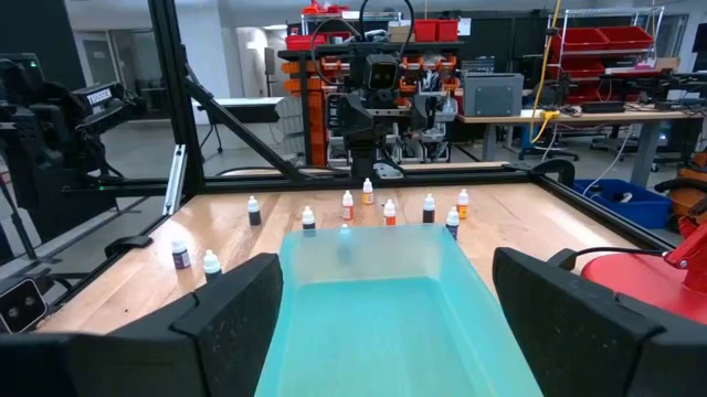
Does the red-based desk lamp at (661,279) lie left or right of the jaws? right
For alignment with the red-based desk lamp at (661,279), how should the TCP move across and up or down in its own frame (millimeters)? 296 mm right / 144 mm down
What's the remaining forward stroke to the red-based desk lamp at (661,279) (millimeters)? 208 mm
